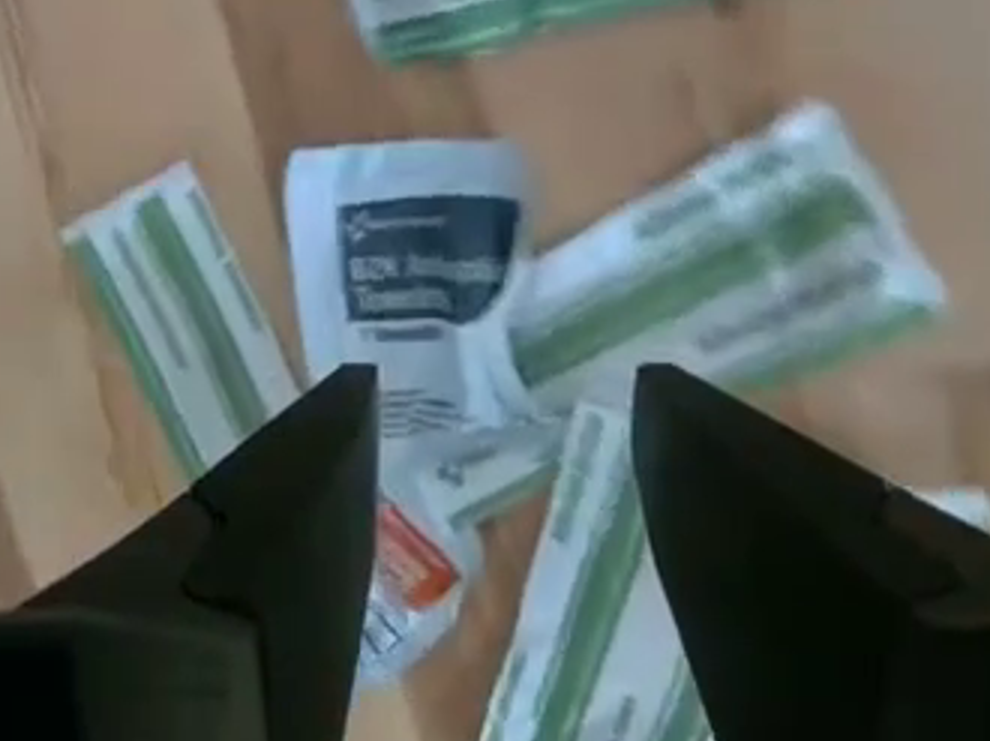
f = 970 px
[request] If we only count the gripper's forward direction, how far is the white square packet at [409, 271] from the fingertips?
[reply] 5.4 cm
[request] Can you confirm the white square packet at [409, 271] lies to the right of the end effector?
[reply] No
